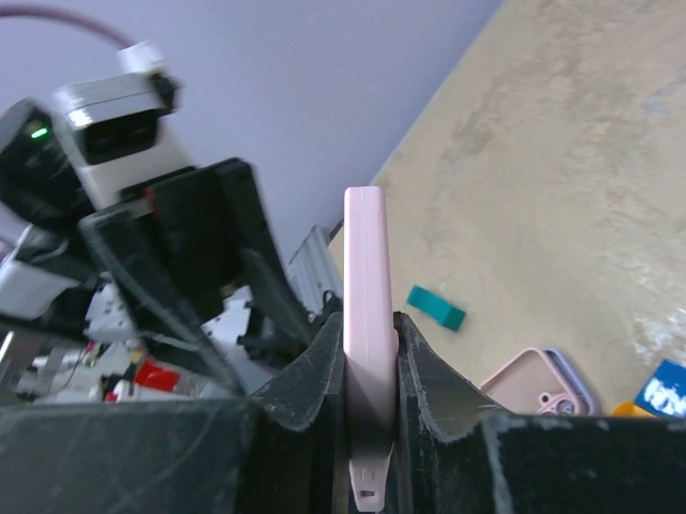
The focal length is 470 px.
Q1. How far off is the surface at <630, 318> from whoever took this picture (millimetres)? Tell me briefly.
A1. Seen from the camera, the surface at <630, 318> lies at a depth of 356mm.

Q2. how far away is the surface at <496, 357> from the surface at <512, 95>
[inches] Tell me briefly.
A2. The actual distance between the surface at <512, 95> and the surface at <496, 357> is close to 13.1in.

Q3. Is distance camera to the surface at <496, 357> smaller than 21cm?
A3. No.

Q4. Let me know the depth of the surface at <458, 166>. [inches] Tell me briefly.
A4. Along the camera's viewing axis, the surface at <458, 166> is 24.1in out.

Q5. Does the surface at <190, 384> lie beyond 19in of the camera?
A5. Yes.

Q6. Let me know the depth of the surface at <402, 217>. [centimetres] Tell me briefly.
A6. The depth of the surface at <402, 217> is 67.7cm.

